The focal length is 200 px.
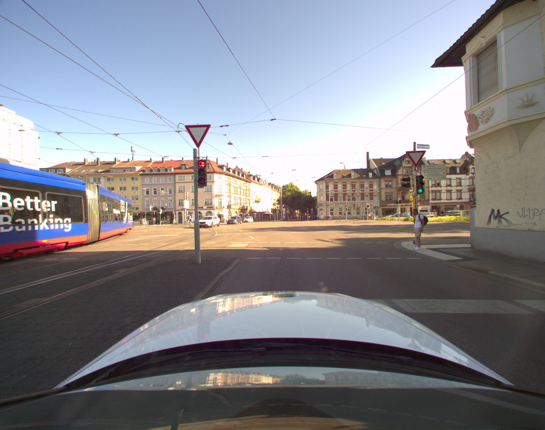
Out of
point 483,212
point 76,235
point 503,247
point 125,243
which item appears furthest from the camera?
point 125,243

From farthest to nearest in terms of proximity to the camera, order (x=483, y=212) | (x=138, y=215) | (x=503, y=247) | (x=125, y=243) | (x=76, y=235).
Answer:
(x=138, y=215)
(x=125, y=243)
(x=76, y=235)
(x=483, y=212)
(x=503, y=247)

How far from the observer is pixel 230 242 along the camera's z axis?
1075 cm

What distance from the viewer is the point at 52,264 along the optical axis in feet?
21.4

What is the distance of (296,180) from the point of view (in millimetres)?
23799

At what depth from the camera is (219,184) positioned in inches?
2309

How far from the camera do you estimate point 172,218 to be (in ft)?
193

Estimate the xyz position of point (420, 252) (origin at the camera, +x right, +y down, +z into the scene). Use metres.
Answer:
(5.55, 1.47, 7.85)

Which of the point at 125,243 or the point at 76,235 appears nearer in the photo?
the point at 76,235

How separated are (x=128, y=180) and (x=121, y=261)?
213 ft

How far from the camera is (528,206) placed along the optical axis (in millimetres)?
5945

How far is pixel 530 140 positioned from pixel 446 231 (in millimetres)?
11623

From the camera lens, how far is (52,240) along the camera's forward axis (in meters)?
8.20

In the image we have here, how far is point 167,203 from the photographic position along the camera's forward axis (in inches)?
2296

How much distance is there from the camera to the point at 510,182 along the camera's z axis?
6.42 meters

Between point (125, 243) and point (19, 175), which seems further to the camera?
point (125, 243)

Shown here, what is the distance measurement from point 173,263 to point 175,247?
12.6ft

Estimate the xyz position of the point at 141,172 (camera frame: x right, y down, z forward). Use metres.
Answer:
(-38.87, -11.91, 58.89)

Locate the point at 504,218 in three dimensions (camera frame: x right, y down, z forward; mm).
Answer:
(7383, 159, 6586)

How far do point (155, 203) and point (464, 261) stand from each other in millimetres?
66184

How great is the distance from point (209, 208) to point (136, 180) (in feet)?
83.3

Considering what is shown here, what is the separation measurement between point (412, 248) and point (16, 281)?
12.3 meters
